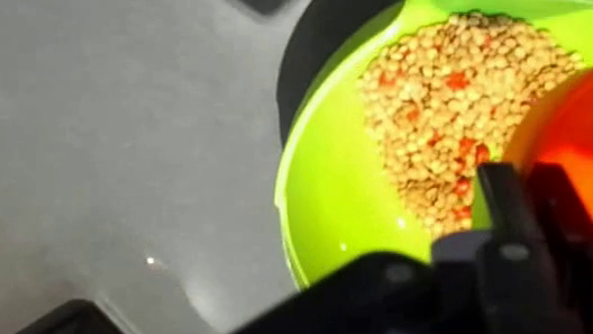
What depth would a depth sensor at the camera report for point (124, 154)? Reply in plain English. It's about 0.416 m away.
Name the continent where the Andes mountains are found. The Andes mountains are found in South America.
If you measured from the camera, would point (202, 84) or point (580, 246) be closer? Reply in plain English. Should be point (580, 246).
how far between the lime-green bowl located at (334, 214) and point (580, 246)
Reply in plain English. The distance is about 0.251 m.
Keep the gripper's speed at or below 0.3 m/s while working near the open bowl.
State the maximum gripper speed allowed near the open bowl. The maximum gripper speed allowed is 0.3 m/s.
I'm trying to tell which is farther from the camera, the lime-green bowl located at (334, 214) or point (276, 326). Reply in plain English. The lime-green bowl located at (334, 214), I'd say.
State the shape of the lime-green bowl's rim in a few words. Round and curved
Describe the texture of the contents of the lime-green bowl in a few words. Grainy, with scattered red bits
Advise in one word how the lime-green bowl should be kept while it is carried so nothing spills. Upright
